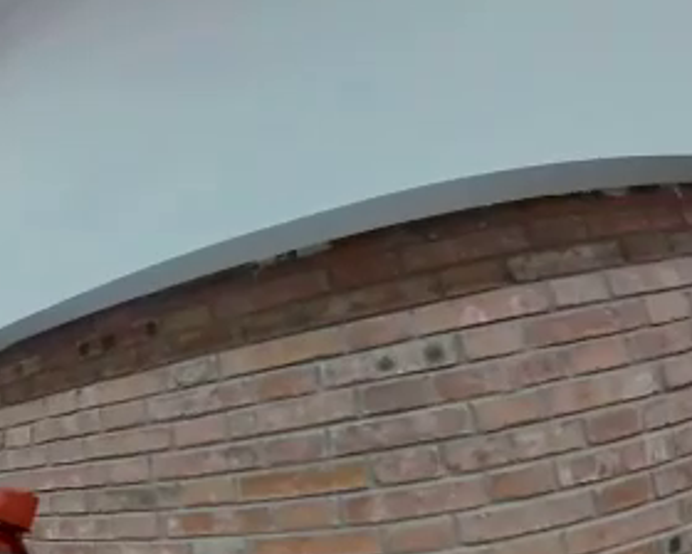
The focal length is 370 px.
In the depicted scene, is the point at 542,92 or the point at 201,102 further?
the point at 201,102

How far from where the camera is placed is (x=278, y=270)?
2.357ft

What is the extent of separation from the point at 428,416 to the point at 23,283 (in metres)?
0.86

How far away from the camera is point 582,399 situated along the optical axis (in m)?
0.58

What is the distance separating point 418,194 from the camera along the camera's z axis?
61.0 centimetres

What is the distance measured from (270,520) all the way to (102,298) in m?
0.54

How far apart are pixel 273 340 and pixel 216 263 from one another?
17.3cm

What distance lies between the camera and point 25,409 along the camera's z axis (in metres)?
0.67

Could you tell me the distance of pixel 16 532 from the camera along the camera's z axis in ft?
0.37

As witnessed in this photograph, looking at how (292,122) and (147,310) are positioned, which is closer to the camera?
(292,122)

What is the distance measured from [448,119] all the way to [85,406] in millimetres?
903

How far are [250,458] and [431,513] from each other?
1.066ft

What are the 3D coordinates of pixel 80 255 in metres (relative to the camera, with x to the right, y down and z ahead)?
(-0.506, -0.068, 0.629)

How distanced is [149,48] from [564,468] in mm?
1241

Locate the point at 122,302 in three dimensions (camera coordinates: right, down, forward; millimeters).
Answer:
(-488, 37, 738)

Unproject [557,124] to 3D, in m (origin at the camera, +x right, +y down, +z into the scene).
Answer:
(0.350, -0.262, 0.616)

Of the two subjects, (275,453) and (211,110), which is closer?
(275,453)

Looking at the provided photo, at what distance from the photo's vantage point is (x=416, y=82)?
669 mm

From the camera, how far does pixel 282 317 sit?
68.2 centimetres

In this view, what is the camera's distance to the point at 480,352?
0.63m

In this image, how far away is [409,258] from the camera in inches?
27.57
